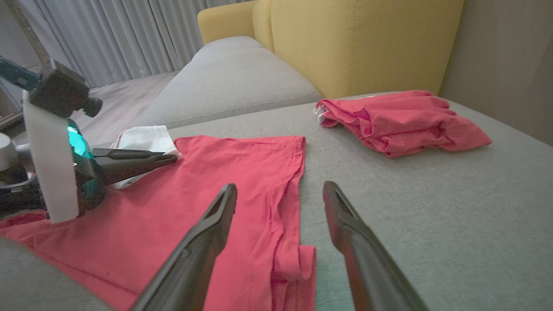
The real-world distance between point (395, 188) and point (47, 31) is approximately 4366 mm.
The real-world distance between point (70, 160) and point (328, 152) is approximately 242 mm.
The real-world distance between point (135, 58) and point (476, 23) is approximately 3842 mm.
Comparing point (328, 152) and point (135, 58), the smaller distance from the camera belongs to point (328, 152).
The picture puts point (70, 160) at a depth of 156 mm.
Point (395, 188) is at a depth of 203 mm.
The estimated depth of point (47, 31) from the camera is 2589 mm.
Point (375, 48) lies at roughly 487 mm from the camera.
